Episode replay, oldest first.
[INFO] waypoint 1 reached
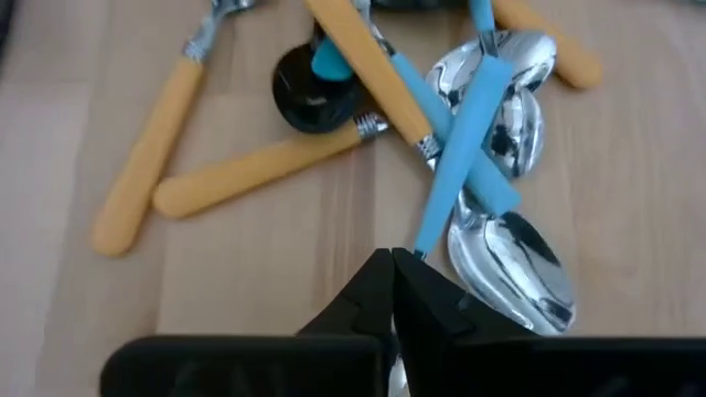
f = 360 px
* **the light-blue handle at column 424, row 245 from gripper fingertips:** 4.6 centimetres
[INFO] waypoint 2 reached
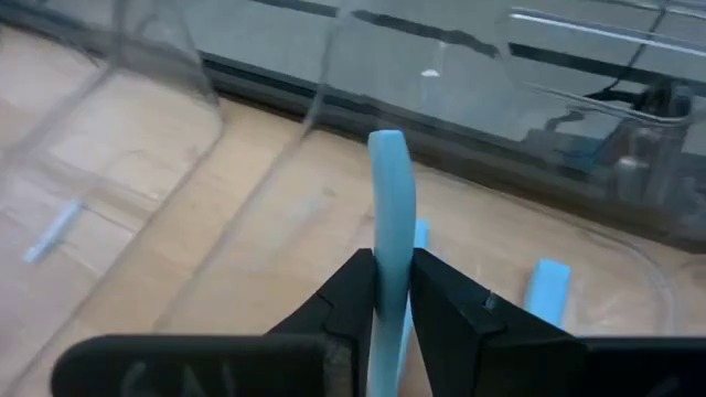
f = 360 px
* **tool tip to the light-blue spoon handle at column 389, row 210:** 2.4 centimetres
